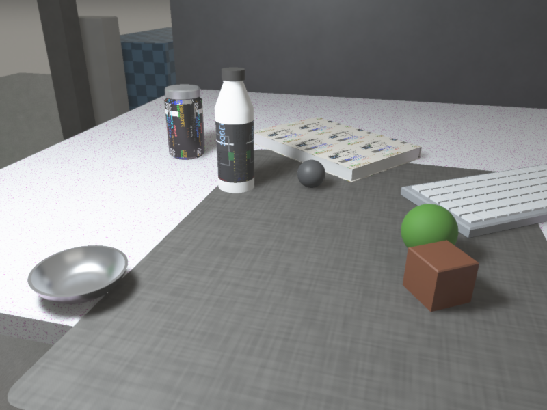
- Which is the more faraway one, the bottle @ column 234, row 133 or the jar @ column 184, row 121?
- the jar
- depth of the ball @ column 429, row 225
(Unit: centimeters) Roughly is fine.
- 46 centimeters
- the block @ column 439, row 275 further from lens than the spot at column 416, row 154
Yes or no?
- no
